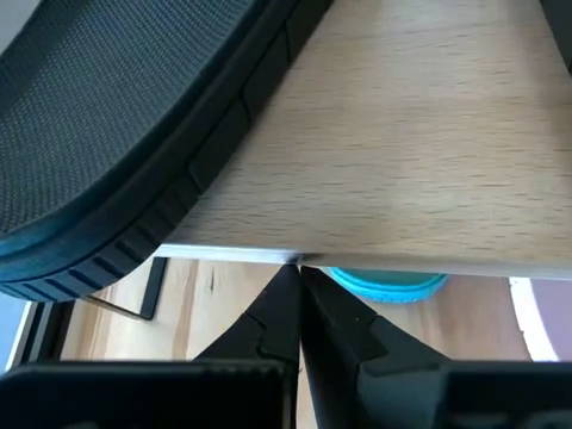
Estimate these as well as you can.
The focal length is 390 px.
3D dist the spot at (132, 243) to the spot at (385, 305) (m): 0.18
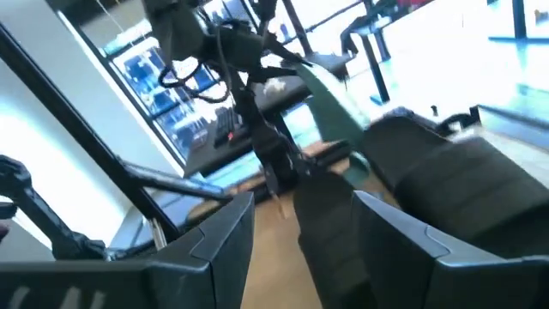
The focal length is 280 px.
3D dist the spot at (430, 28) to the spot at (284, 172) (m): 3.72
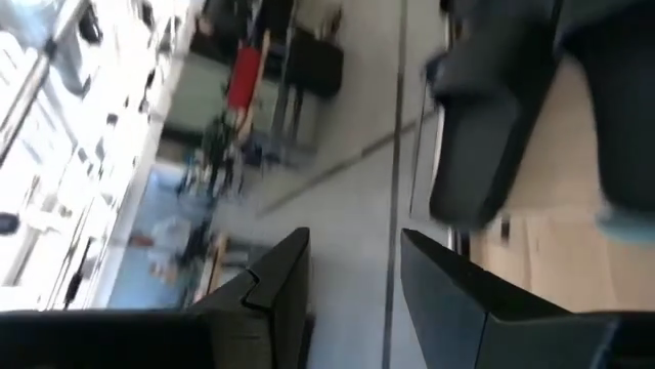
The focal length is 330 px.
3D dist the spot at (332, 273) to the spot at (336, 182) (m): 0.86
